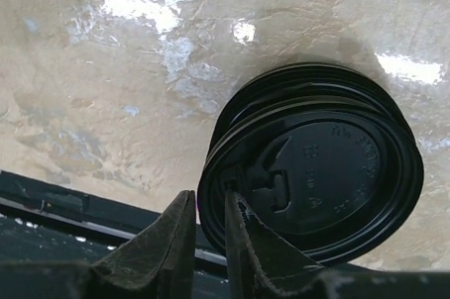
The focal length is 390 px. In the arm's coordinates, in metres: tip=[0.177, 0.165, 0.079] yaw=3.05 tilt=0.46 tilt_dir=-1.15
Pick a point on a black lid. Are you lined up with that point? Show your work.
Black lid: pixel (311, 141)
Going straight down, the gripper lands at: (220, 175)
Gap right in the image ≈ 0.036 m
Gap up in the image ≈ 0.014 m
Image right, in the arm's axes = (cos(yaw), sin(yaw)) = (cos(3.05), sin(3.05)) = (-0.996, 0.091)
Image up, in the arm's axes = (-sin(yaw), cos(yaw)) = (-0.091, -0.996)
Move = gap right × image right + gap up × image up = 0.036 × (-0.996, 0.091) + 0.014 × (-0.091, -0.996) = (-0.037, -0.011) m
Target = tip + move = (0.177, 0.165) + (-0.037, -0.011) = (0.140, 0.154) m
Distance to move = √((-0.037)² + (-0.011)²) = 0.039 m
Lined up (within 0.02 m)? 0.039 ≥ 0.02, so no
